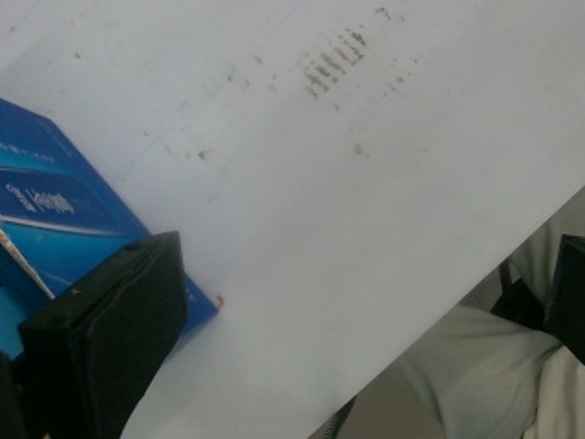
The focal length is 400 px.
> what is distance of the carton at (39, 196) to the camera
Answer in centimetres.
I'd estimate 27.1 centimetres.
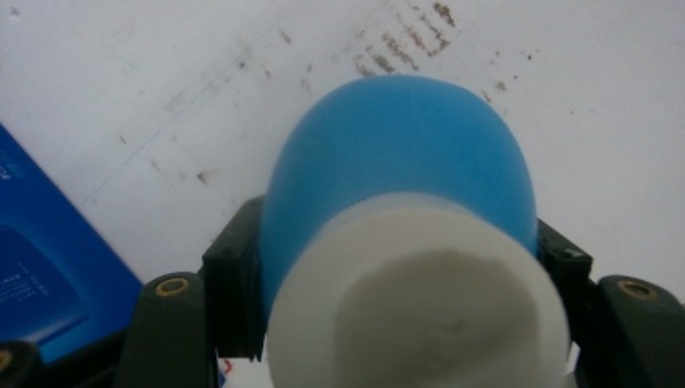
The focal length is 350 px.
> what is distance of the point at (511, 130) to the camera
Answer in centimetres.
I'd estimate 21.3 centimetres.
